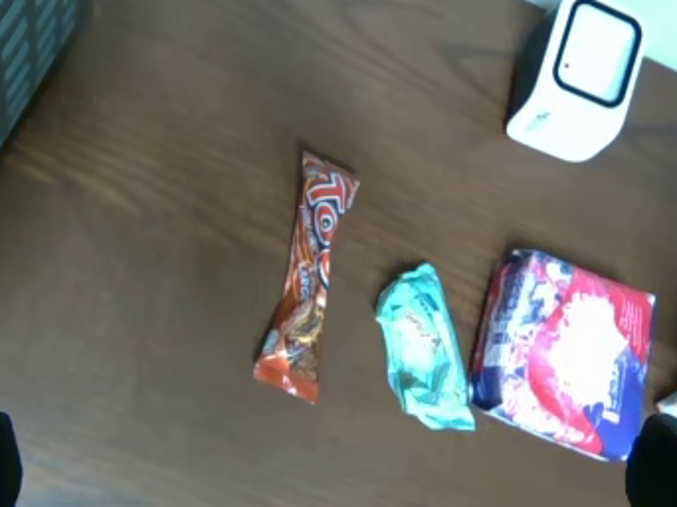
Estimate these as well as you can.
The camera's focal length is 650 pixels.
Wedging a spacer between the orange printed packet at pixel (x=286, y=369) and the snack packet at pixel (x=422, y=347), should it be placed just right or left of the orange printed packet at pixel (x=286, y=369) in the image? right
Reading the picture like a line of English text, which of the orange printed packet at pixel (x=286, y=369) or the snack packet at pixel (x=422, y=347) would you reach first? the orange printed packet
